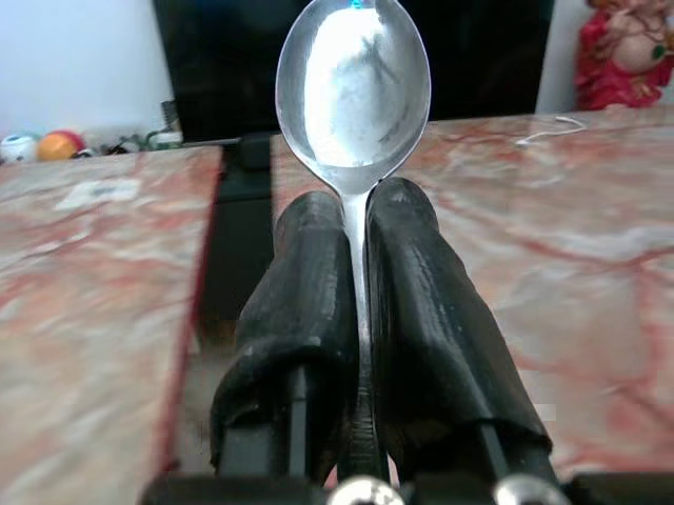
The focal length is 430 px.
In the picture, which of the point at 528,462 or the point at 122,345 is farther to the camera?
the point at 122,345

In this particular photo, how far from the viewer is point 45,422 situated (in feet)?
0.880

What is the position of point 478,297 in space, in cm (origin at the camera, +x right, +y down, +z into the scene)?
(2.6, 0.9, 7.6)

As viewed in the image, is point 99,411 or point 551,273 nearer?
point 99,411

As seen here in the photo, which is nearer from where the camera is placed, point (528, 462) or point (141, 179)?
point (528, 462)

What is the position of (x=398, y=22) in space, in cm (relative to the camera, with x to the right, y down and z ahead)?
(1.7, -6.0, 11.2)

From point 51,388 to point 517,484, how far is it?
32.7cm

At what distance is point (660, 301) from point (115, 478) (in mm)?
394

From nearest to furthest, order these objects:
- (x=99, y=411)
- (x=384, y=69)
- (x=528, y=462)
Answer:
(x=528, y=462) < (x=384, y=69) < (x=99, y=411)

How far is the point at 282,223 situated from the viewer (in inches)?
3.70

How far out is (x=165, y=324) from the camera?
0.349 meters

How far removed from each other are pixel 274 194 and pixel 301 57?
448 mm

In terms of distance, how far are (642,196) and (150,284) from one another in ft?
1.830

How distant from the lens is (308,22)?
114mm

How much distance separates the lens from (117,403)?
279mm

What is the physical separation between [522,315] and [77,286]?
0.395m

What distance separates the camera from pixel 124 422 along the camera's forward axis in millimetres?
265

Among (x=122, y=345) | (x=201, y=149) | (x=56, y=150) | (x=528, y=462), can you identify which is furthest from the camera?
(x=56, y=150)

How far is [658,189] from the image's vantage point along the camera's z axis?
52.1cm

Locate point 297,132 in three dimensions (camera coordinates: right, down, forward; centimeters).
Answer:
(-1.0, -3.1, 11.5)

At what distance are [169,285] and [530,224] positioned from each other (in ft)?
1.215

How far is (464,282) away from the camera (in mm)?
75

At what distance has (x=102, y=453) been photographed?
247 millimetres
